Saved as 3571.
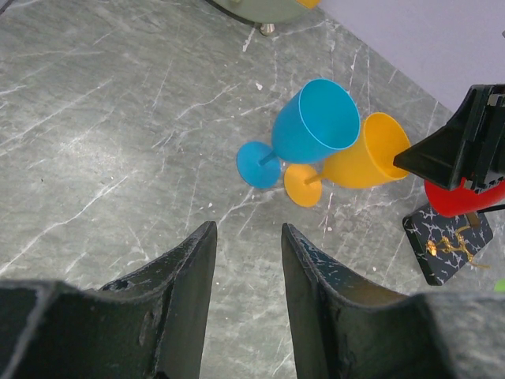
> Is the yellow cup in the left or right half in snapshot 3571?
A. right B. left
A.
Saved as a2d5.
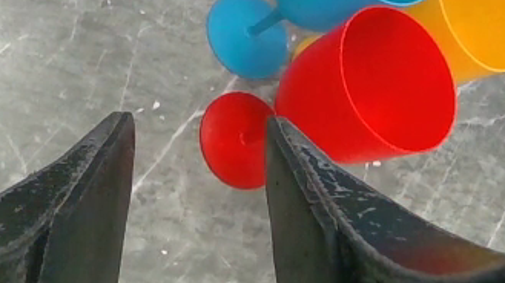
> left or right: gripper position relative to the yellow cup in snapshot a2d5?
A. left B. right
A.
